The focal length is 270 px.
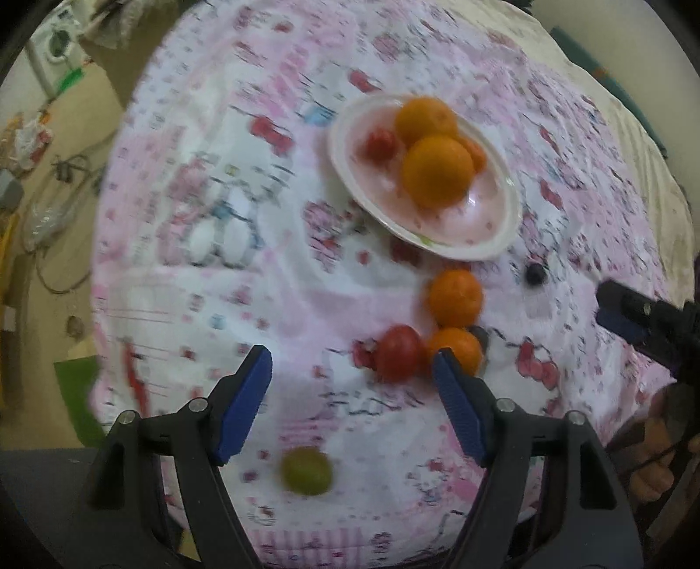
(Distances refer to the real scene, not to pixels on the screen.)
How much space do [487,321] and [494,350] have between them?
0.084ft

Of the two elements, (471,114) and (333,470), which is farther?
(471,114)

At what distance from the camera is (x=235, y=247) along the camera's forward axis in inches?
6.28

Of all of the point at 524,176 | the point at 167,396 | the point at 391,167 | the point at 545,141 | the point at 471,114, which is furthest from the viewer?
the point at 545,141

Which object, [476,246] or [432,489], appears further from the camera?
[476,246]

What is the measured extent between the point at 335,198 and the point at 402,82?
0.205 meters

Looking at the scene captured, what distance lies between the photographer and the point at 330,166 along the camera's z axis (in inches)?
8.08

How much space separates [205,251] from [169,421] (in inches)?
4.62

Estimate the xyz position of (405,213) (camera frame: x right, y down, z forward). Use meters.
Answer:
(0.046, -0.057, 0.219)

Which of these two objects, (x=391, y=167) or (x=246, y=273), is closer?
(x=246, y=273)

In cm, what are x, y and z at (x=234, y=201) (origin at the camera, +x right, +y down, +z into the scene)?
(-7.8, -5.3, 16.4)

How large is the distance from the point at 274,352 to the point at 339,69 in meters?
0.314

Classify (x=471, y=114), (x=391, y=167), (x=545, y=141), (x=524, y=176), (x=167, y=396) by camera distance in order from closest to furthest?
(x=167, y=396)
(x=391, y=167)
(x=524, y=176)
(x=471, y=114)
(x=545, y=141)

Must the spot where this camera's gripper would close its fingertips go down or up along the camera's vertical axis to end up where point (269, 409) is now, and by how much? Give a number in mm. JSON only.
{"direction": "down", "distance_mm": 42}

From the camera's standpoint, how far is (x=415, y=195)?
0.204 metres

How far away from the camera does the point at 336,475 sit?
0.459 ft

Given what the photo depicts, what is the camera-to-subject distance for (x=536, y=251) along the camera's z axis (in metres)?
0.240

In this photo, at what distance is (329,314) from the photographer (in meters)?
0.176

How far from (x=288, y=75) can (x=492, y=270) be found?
289 millimetres

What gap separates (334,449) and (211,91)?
0.318 m

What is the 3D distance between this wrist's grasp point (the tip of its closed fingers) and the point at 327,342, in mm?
42

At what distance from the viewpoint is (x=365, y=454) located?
0.150m

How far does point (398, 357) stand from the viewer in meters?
0.163

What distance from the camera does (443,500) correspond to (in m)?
0.138

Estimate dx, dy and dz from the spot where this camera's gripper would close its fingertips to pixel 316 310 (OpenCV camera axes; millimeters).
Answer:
(-23, -16, 43)

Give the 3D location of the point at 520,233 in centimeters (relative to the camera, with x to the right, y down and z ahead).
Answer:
(17.7, -5.0, 24.0)

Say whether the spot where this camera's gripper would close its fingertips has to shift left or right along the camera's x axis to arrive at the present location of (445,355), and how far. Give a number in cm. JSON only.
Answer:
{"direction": "right", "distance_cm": 4.0}
